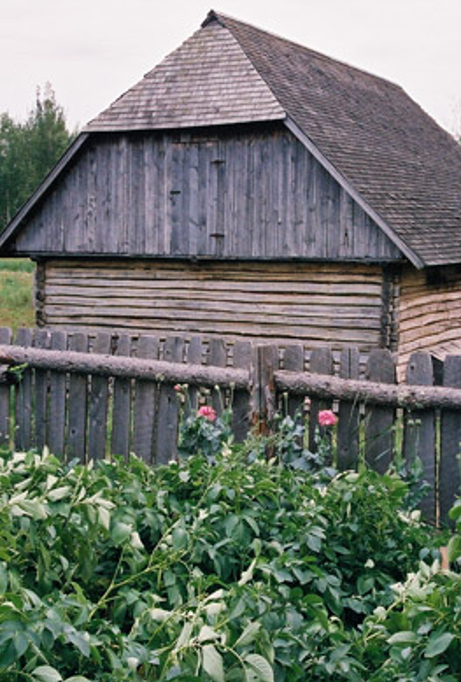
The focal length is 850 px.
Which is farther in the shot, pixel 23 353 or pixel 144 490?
pixel 23 353

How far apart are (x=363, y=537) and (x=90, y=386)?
307 cm

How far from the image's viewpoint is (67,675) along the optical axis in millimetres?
2570

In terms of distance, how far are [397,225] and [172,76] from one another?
198 inches

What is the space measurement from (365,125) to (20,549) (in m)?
14.5

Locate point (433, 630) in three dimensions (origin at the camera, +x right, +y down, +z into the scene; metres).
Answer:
(0.61, 0.86, 2.58)

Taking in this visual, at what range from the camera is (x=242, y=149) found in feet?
44.1

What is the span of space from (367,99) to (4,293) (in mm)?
12157

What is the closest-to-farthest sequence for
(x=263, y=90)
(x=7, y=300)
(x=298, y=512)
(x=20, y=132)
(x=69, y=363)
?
1. (x=298, y=512)
2. (x=69, y=363)
3. (x=263, y=90)
4. (x=7, y=300)
5. (x=20, y=132)

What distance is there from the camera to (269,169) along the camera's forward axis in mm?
13222

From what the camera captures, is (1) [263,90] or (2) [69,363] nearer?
(2) [69,363]

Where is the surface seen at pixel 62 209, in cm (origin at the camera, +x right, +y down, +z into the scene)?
(-300, -235, 1523)

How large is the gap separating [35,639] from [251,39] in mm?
14467

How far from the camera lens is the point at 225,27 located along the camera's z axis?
48.0 ft

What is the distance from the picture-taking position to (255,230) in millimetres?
13381

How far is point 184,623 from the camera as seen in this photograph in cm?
245

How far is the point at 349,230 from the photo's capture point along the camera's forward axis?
41.1 feet

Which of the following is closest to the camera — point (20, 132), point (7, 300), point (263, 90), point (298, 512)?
point (298, 512)

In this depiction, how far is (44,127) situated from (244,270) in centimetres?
5304

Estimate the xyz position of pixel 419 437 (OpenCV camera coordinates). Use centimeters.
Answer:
(111, 56, 500)

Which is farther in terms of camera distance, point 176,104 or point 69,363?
point 176,104

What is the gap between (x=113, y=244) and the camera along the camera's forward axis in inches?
583

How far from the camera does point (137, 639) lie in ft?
8.85
